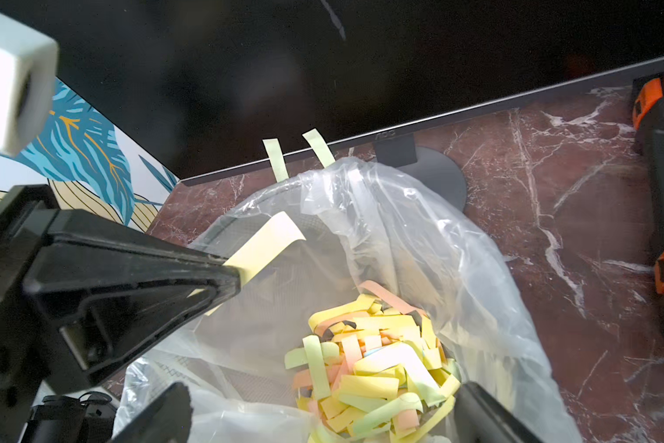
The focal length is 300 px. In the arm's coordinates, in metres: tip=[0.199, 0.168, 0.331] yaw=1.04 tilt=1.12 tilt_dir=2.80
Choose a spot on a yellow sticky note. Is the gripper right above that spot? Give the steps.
Yellow sticky note: pixel (268, 242)
Where the gripper would land: (409, 435)
Offset right in the image ≈ -0.035 m
Offset up in the image ≈ 0.070 m
Image right, in the arm's axes = (cos(yaw), sin(yaw)) = (cos(1.04), sin(1.04)) = (0.506, 0.862)
Image up, in the arm's axes = (-sin(yaw), cos(yaw)) = (-0.862, 0.506)
Move = offset right × image right + offset up × image up = -0.035 × (0.506, 0.862) + 0.070 × (-0.862, 0.506) = (-0.078, 0.005) m
New position = tip + move = (0.199, 0.168) + (-0.078, 0.005) = (0.121, 0.173) m
Distance to move = √((-0.078)² + 0.005²) = 0.078 m
Lined up (within 0.02 m)? 0.078 ≥ 0.02, so no
